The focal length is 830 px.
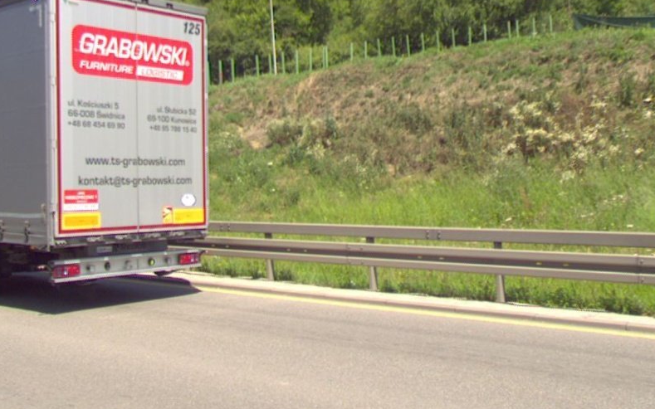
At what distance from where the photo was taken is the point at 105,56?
8.96 m

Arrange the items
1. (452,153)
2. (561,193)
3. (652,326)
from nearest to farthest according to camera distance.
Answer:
(652,326) < (561,193) < (452,153)

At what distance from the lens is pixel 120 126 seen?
900 centimetres

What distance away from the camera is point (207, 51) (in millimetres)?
10104

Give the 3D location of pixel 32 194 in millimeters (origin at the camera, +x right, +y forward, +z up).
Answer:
(-3626, 10039, 115)

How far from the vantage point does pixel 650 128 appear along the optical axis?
72.2 feet

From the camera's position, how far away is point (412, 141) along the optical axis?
25.6 meters

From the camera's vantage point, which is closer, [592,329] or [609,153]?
[592,329]

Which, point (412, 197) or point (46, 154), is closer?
point (46, 154)

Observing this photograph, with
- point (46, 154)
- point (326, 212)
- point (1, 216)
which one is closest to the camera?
point (46, 154)

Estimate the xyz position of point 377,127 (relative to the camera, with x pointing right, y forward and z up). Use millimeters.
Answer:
(1572, 26612, 2417)

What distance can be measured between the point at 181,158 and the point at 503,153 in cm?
1496

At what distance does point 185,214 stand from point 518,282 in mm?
4248

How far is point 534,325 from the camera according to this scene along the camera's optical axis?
897 centimetres

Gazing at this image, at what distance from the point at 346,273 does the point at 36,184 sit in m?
6.01

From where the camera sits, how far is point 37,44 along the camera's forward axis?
9.85 meters

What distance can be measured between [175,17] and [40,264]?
3759mm

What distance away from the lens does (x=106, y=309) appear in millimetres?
10488

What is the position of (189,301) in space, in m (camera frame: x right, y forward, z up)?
(-1.90, 11.34, -1.29)

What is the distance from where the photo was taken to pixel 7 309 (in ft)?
35.1

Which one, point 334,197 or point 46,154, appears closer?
point 46,154

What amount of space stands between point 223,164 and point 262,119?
1.02 metres

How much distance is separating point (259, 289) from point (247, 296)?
314mm
